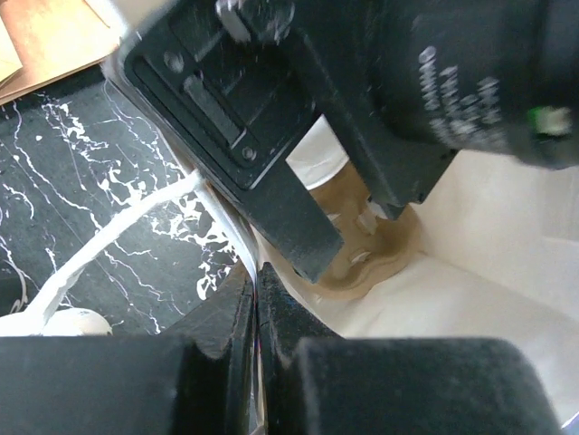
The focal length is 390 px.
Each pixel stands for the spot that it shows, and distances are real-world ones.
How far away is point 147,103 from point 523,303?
0.188 metres

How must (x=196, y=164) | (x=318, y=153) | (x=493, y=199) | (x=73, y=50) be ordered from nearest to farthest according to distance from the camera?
(x=196, y=164) → (x=493, y=199) → (x=318, y=153) → (x=73, y=50)

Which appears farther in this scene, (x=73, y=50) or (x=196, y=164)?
(x=73, y=50)

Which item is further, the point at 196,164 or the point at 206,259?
the point at 206,259

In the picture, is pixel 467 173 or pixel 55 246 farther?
pixel 55 246

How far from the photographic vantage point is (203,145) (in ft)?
0.306

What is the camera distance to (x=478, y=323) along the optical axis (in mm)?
206

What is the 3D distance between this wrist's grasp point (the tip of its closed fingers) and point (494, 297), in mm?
132

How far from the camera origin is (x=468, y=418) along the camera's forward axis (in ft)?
0.100

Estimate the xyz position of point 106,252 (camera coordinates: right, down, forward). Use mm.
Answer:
(-170, 32, 350)

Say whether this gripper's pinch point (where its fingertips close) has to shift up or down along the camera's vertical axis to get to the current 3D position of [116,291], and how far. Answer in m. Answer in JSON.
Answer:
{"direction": "down", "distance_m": 0.049}

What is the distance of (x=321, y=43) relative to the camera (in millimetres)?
88

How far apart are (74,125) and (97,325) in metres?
0.186

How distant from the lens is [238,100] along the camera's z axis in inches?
3.77

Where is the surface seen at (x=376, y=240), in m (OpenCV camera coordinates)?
(0.068, 0.018, 0.314)

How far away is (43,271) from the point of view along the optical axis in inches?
13.40

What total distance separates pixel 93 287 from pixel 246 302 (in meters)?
0.303

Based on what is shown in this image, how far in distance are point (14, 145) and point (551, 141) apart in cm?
40.4

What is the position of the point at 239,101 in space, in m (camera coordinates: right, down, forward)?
(-0.013, -0.028, 0.096)

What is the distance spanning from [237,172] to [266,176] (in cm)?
1.0

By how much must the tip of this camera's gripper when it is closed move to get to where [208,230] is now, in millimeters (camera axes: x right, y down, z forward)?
(-65, -7, 224)

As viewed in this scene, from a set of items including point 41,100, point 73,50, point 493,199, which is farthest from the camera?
point 41,100

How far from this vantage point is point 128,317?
13.88 inches

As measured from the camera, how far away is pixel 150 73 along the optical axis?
0.081 meters

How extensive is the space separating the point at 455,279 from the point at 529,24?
0.187 metres

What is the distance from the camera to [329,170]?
25.5cm

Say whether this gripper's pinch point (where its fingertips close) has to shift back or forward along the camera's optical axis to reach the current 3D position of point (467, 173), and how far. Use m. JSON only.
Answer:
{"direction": "forward", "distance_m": 0.066}
